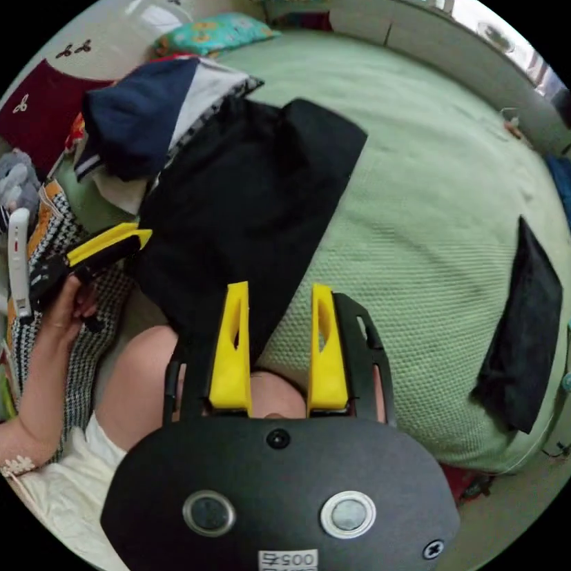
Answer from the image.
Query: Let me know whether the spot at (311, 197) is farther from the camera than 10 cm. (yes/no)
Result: yes
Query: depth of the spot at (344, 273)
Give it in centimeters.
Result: 22 cm
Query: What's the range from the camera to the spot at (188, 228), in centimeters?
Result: 24 cm
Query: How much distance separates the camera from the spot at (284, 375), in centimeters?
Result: 21 cm
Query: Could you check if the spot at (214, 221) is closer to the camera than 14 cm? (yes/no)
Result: no
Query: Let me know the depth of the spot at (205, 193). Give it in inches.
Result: 10 in
